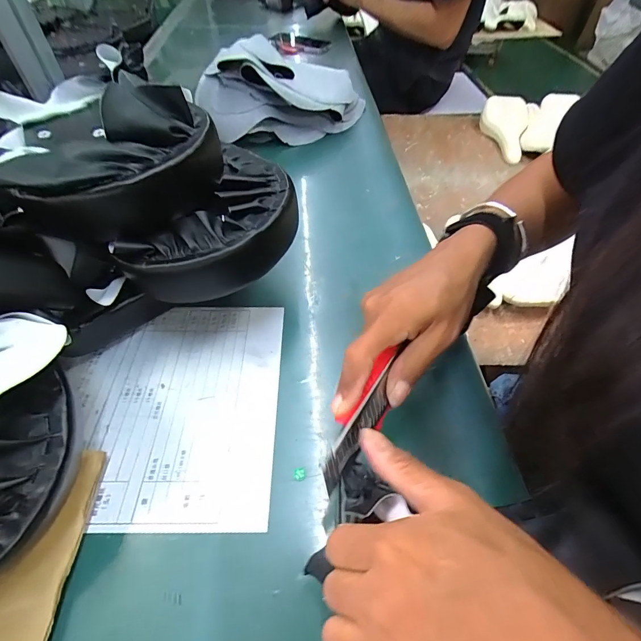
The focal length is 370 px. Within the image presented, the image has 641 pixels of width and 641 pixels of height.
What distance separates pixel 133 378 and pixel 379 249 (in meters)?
0.327

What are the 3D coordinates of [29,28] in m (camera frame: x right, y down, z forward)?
(-0.386, -0.387, 0.493)

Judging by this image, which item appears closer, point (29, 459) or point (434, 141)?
point (29, 459)

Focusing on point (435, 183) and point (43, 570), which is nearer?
point (43, 570)

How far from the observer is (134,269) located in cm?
29.4

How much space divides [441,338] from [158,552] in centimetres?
23.9

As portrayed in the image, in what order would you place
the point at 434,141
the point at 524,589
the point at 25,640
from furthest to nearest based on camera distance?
the point at 434,141 → the point at 25,640 → the point at 524,589

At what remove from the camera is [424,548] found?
15.9 cm

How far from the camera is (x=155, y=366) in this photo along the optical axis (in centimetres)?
34.5

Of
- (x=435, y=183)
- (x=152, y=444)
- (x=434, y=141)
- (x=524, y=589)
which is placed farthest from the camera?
(x=434, y=141)

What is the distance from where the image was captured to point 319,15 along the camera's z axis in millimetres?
1056

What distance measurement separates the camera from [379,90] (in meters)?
1.037

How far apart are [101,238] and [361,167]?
42.0cm

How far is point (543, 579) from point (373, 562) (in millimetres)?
67

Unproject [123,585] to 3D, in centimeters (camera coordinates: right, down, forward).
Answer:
(-12.7, 17.0, 23.8)

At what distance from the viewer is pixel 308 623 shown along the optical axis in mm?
228

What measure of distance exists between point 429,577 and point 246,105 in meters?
0.664

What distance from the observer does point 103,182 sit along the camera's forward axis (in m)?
0.263

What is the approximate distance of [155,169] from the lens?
0.272 m

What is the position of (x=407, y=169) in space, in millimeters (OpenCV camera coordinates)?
(231, -403, 987)

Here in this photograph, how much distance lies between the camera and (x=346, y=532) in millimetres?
184

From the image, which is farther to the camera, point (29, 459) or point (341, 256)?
point (341, 256)

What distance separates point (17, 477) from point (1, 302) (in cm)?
11.8
